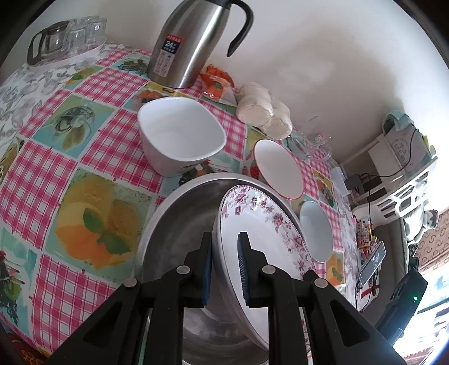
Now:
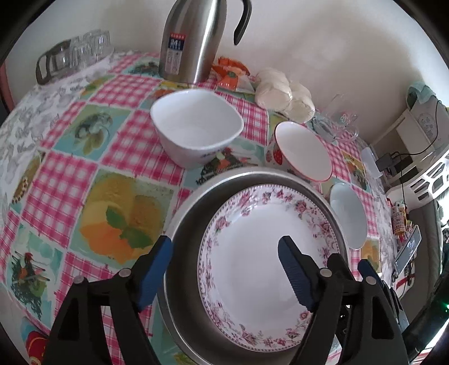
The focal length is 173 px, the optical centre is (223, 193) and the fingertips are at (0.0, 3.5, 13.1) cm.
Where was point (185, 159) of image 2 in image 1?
[165, 168]
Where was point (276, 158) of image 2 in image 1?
[252, 174]
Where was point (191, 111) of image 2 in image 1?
[177, 119]
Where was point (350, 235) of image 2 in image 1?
[315, 248]
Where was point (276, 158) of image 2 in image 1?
[253, 174]
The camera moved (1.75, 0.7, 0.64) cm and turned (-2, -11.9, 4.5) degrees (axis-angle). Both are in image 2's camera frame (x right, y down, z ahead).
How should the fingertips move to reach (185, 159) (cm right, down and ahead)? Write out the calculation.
In image 1: (165, 168)
Lens distortion: small
With the camera's turn undone = (165, 168) rotated by (2, 11.9, -4.5) degrees = (201, 166)
Parallax in x = 201 - 185 = 16 px
Pixels from centre = 201 - 223 = -22 px
Depth = (focal length * move right - pixels from centre * move ahead) / parallax = (173 * 1.75 - (-22) * 0.64) / 16 = (302.75 - (-14.08)) / 16 = 316.83 / 16 = 19.8 cm
Right of the camera ≈ -4.6 cm
Down from the camera ≈ -4.0 cm
Offset = (right, down, depth) - fingertips = (-4.6, -4.0, 19.8) - (0.0, 3.5, 13.1) = (-4.6, -7.5, 6.7) cm
Would closing now pinch that exact spot? no
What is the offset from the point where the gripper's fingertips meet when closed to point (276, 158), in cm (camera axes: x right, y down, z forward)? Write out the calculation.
In image 1: (252, 174)
Lens distortion: too large to triangulate
Depth ≈ 22.4 cm
Right of the camera ≈ 7.2 cm
Down from the camera ≈ -4.7 cm
Offset = (right, down, depth) - fingertips = (7.2, -4.7, 22.4) - (0.0, 3.5, 13.1) = (7.2, -8.2, 9.3) cm
Would closing now pinch that exact spot? no
